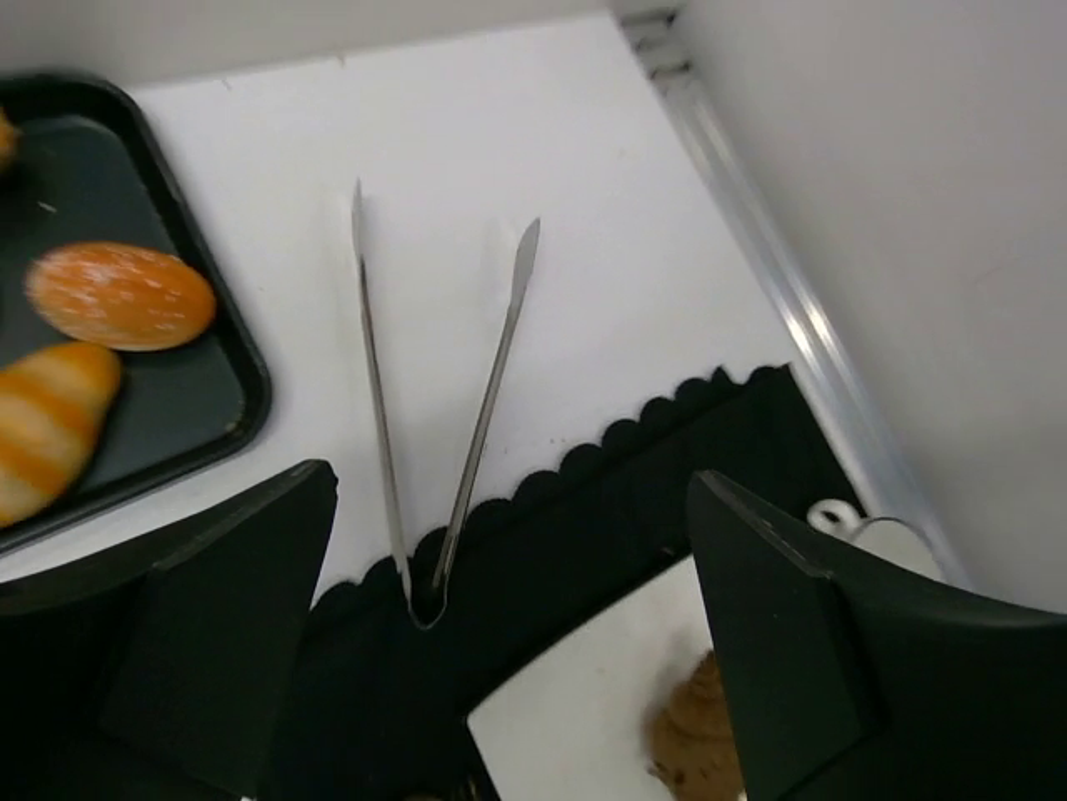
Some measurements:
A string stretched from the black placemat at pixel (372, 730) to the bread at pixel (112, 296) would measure 10 inches.
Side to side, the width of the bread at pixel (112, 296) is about 2 inches.
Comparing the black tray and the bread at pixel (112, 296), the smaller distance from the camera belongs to the bread.
